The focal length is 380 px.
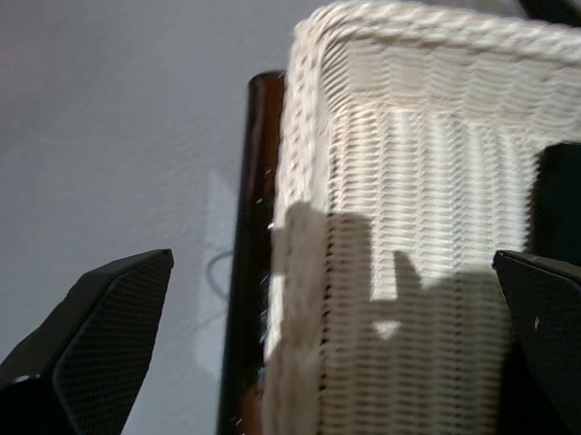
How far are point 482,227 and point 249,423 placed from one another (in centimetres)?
18.6

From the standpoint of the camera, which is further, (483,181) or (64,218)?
(64,218)

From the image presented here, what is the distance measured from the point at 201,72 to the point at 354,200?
53.5 centimetres

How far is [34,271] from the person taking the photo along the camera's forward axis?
62.6cm

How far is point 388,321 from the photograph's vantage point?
0.763ft

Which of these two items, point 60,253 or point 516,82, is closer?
point 516,82

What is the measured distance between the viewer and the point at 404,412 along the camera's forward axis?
223 mm

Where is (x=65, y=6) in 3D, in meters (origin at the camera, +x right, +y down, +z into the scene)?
(-0.430, -0.405, 0.732)

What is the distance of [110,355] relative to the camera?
76 millimetres

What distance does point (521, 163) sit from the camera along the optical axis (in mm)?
251

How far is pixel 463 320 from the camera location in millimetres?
235

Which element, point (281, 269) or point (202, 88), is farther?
point (202, 88)

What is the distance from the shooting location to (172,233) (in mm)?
624

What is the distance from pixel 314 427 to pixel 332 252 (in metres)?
0.10

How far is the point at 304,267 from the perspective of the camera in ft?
0.65

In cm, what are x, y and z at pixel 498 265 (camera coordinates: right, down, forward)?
(5.7, 1.3, 10.4)

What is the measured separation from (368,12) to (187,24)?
60.0 cm

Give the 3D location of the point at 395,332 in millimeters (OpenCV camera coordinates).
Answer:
(64, 70, 232)

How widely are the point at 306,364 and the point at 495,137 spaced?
0.19m

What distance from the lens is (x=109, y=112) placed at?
2.222 ft

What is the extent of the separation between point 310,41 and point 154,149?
512 mm
